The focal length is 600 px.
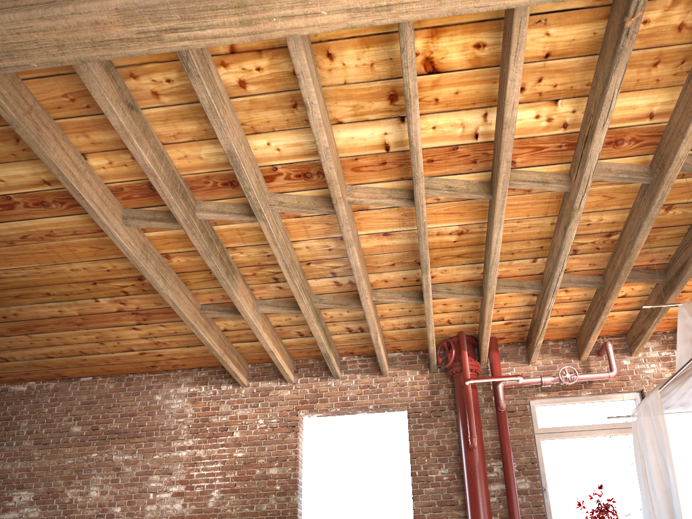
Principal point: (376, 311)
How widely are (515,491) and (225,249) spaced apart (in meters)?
3.87

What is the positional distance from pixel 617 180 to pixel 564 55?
3.98ft

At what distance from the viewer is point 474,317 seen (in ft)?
21.5

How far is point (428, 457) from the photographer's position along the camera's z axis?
22.2 ft

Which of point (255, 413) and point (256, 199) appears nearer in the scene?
point (256, 199)

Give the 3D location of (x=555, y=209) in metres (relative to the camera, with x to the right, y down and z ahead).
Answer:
(1.47, -0.83, 4.88)

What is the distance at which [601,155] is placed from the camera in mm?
4323

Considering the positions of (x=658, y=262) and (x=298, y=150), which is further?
(x=658, y=262)

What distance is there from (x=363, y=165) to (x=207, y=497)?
4477 millimetres

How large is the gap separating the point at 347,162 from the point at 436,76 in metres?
0.94

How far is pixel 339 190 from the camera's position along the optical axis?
417 centimetres

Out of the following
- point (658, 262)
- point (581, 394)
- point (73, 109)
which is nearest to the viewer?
point (73, 109)

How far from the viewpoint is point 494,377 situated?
648 cm

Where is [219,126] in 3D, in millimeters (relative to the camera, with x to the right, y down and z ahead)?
(-949, -1117, 3600)

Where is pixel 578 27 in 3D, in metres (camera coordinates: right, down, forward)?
(1.14, -1.61, 3.38)

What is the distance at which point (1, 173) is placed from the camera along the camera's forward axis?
4.27 meters

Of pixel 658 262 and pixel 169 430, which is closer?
pixel 658 262

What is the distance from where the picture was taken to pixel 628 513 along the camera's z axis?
6369 millimetres

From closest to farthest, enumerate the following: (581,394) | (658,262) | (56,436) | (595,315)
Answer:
(658,262), (595,315), (581,394), (56,436)

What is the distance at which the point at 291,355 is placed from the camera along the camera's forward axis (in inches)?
287

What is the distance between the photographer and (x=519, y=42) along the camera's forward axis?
316 centimetres

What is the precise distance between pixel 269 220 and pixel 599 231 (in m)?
2.82

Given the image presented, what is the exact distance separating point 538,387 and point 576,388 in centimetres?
43
